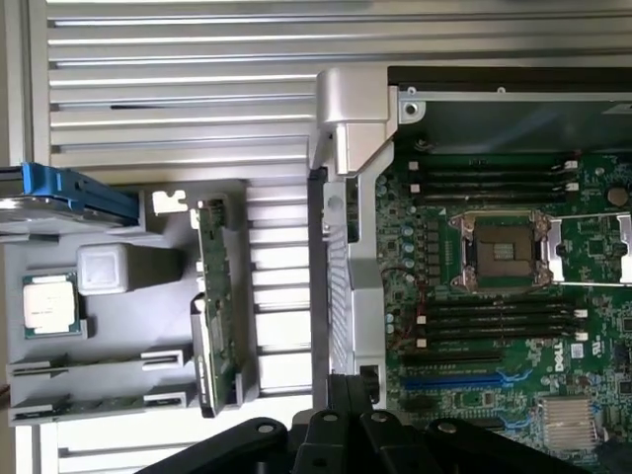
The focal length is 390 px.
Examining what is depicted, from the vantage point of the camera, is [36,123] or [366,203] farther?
[36,123]

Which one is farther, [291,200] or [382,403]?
[291,200]

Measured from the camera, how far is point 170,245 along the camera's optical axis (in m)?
0.355

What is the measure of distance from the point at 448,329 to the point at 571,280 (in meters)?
0.128

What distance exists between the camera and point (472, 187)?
1.187ft

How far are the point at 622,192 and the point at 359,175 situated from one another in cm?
30.5

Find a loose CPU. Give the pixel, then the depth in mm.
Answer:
[48,304], 334 mm

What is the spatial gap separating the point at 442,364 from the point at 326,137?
0.240 metres

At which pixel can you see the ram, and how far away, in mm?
(99, 406), 343 mm

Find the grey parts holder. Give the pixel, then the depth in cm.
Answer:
(118, 346), 34.9 cm

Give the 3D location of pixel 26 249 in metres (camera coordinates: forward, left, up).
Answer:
(0.347, 0.261, -0.007)

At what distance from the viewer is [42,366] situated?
1.066 ft

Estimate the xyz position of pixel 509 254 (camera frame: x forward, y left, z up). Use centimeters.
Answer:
(36.1, -18.1, -1.2)

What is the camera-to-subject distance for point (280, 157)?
373 millimetres

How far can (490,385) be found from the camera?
355 mm

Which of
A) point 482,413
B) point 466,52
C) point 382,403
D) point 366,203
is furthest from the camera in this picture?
point 466,52

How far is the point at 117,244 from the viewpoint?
0.220 m

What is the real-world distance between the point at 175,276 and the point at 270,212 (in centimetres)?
10.3

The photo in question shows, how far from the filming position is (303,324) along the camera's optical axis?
0.367m

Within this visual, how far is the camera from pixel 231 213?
331 millimetres
